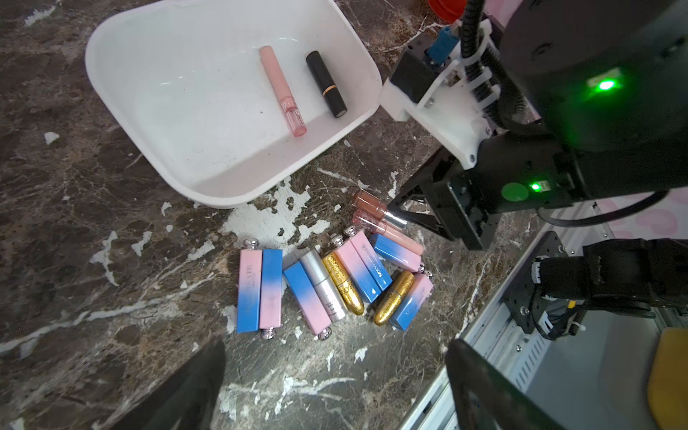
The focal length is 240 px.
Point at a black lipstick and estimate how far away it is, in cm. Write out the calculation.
Position in the image: (326, 84)
Edges: (310, 53), (342, 115)
Span in the image = sqrt((342 - 310)**2 + (115 - 53)**2) = 70 px
True span ~ 8.3 cm
Depth = focal length * true span / span in the image = 240 * 8.3 / 70 = 28.5 cm
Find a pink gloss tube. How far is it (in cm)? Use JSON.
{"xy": [282, 91], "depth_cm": 27.9}
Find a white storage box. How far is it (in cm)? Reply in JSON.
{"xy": [111, 93], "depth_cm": 17.9}
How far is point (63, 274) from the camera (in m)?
0.192
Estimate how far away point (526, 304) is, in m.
0.388
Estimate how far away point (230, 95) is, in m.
0.268
